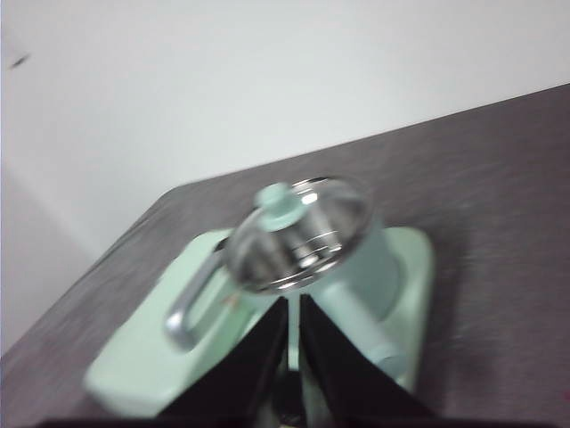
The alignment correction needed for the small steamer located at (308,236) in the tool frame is 0.6 in to the right and 3.8 in down.
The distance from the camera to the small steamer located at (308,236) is 15.9 in.
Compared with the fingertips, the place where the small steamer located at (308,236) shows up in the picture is higher.
